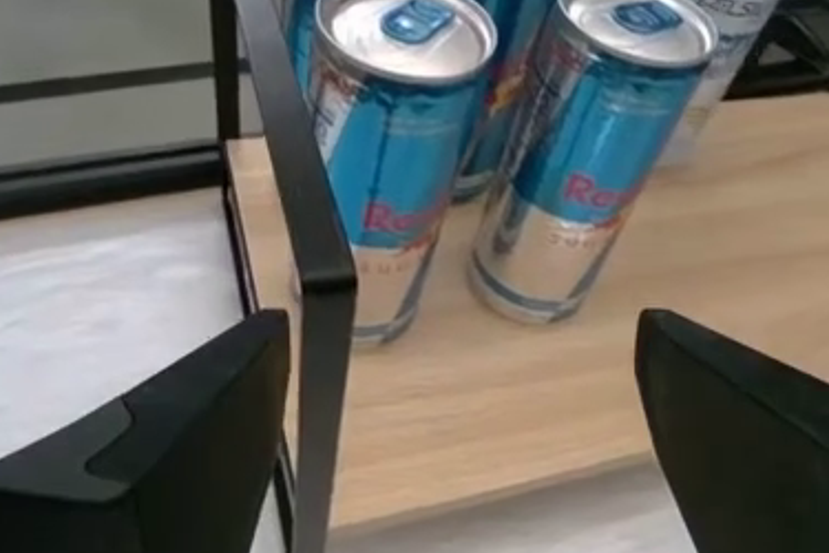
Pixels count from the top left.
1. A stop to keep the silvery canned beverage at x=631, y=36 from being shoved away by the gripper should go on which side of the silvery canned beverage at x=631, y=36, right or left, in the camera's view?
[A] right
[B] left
A
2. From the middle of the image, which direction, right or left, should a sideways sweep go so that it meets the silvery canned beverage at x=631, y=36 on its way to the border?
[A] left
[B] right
B
